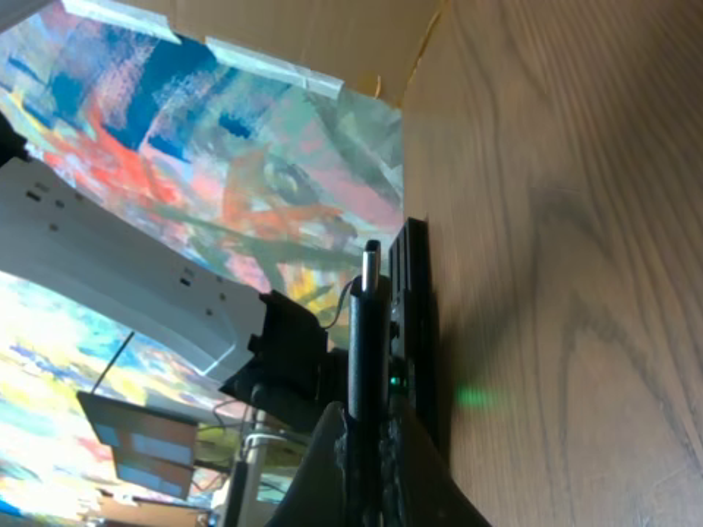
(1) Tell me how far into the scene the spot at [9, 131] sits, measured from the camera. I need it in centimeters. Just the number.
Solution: 28.6
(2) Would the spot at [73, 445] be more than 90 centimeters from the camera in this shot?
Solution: Yes.
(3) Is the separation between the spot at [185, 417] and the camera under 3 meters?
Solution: Yes.
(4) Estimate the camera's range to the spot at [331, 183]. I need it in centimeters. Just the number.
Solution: 97.4
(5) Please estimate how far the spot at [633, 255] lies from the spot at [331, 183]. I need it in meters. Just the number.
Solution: 0.781
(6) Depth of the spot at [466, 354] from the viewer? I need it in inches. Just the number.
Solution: 14.6
